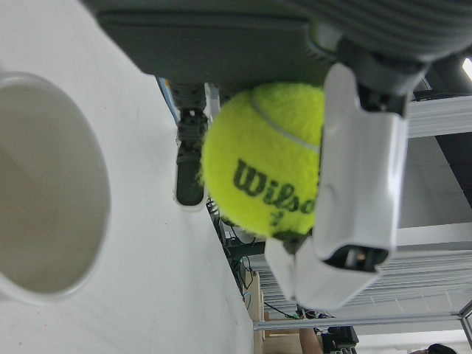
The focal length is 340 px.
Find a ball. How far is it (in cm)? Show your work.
Pixel: (265, 158)
Endpoints: (255, 235), (266, 84)
Size in pixels = sqrt((266 - 255)^2 + (235 - 84)^2) = 151 px
Physical size ≈ 4.9 cm
Depth = focal length * physical size / size in pixels = 340 * 4.9 / 151 = 11.0 cm
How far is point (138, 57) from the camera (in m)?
0.096
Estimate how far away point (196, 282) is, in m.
0.699
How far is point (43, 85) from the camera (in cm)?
14.9
